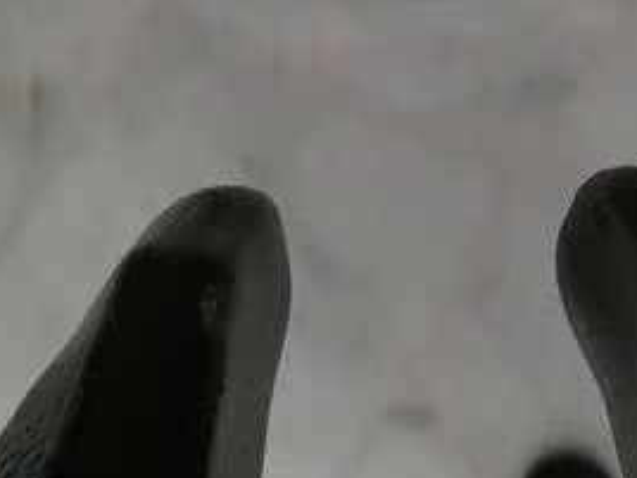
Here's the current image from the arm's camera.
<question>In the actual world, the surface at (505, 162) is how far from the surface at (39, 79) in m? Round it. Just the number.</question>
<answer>0.39</answer>
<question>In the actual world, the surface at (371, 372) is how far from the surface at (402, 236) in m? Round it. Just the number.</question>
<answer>0.10</answer>
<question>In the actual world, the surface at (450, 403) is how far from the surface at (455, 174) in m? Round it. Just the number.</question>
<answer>0.16</answer>
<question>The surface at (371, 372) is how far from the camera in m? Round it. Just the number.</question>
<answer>0.68</answer>
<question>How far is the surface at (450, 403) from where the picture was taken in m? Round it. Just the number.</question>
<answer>0.67</answer>
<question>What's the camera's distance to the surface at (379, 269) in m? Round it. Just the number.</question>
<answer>0.69</answer>
